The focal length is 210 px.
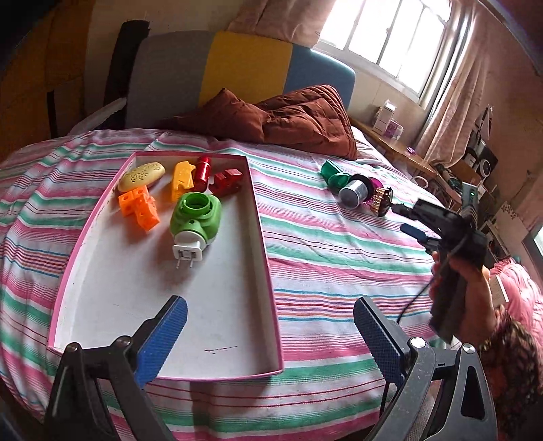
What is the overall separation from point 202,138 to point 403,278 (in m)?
0.467

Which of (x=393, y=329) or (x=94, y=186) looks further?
(x=94, y=186)

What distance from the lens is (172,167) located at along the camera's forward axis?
0.934 feet

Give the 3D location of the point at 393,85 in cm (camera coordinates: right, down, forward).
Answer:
(93.0, -114.0, 104.7)

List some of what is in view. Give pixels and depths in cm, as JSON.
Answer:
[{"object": "brown quilt", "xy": [288, 118], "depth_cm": 45.4}, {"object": "pink-rimmed white tray", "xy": [234, 305], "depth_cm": 17.7}, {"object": "silver-ended cylinder", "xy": [353, 195], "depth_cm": 33.9}, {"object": "yellow block", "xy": [183, 179], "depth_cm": 24.2}]

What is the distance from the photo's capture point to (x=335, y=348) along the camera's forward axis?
0.168m

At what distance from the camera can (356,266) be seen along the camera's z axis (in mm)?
258

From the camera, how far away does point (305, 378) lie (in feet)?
0.478

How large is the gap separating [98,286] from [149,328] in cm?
13.3

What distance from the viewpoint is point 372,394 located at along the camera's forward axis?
0.142 meters

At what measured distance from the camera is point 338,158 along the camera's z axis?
523mm

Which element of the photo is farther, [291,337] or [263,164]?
[263,164]

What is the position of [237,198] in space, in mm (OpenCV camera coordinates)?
(-43, -52, 279)

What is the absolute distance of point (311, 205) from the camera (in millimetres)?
330

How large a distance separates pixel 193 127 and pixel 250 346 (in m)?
0.435

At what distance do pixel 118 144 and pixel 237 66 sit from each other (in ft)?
2.277

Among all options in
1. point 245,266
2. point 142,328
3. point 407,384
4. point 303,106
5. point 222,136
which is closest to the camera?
point 407,384

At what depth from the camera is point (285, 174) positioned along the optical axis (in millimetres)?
376
